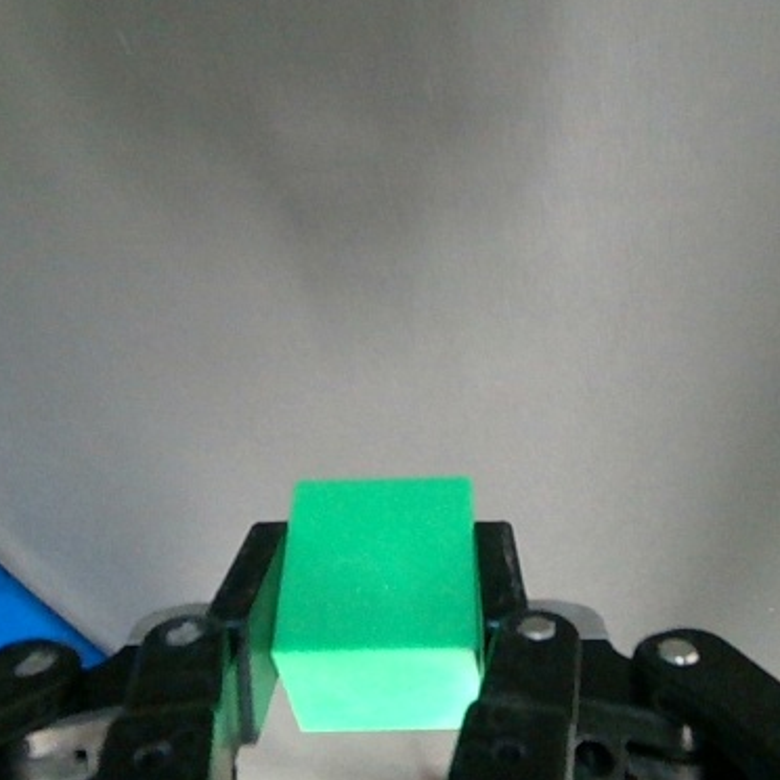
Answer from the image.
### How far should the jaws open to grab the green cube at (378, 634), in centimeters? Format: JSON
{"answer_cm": 3.3}

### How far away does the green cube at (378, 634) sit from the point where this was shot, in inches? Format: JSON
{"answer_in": 5.1}

